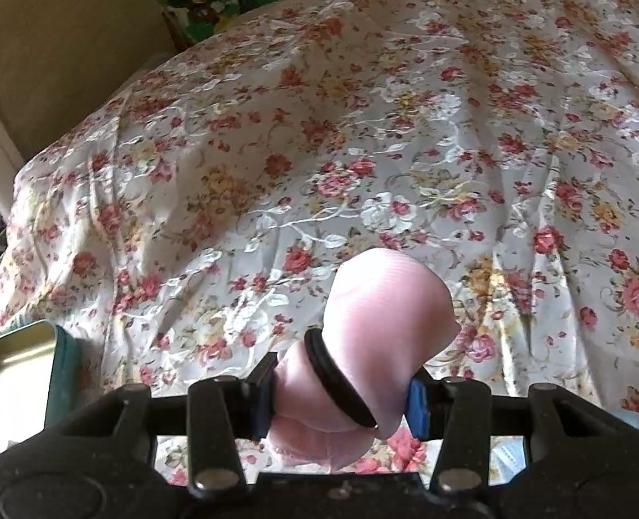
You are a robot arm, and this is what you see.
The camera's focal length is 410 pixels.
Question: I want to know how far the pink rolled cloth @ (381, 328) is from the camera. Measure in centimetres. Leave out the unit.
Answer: 11.5

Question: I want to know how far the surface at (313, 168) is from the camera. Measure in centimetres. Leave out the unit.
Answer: 37.7

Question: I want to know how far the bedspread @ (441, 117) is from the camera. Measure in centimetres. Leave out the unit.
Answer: 36.4

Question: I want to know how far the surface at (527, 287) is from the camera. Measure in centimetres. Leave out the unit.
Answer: 23.3

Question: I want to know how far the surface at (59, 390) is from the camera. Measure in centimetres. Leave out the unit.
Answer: 27.1

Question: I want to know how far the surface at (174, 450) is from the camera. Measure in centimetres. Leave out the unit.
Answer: 25.2

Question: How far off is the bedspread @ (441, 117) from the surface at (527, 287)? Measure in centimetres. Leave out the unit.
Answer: 20.2

